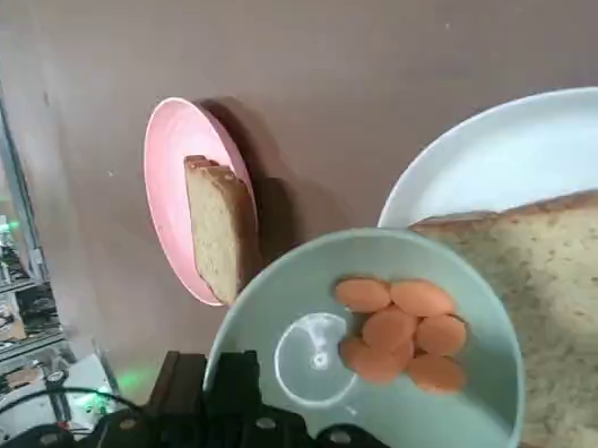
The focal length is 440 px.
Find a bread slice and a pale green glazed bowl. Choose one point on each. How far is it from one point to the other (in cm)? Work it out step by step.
Bread slice: pixel (534, 251), depth ≈ 17.0 cm
Pale green glazed bowl: pixel (460, 436), depth ≈ 15.5 cm
Offset in the image plane ≈ 7.5 cm
Depth offset = 17.0 - 15.5 = 1.5 cm
Distance = √(offset in the image plane² + depth offset²) = √(7.5² + 1.5²) = 7.6 cm
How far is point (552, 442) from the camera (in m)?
0.182
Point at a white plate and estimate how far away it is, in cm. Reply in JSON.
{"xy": [526, 152], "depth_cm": 17.9}
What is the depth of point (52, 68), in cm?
83.6
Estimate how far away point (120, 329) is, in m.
0.909
